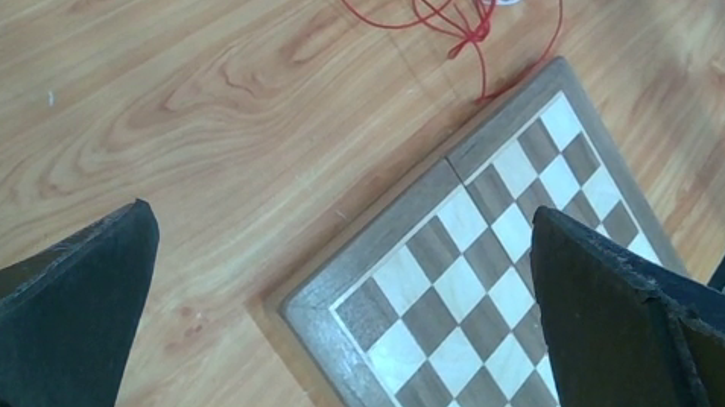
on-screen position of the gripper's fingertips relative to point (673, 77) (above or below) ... below
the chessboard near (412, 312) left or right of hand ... right
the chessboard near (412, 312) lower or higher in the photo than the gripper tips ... lower
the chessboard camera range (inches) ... 15
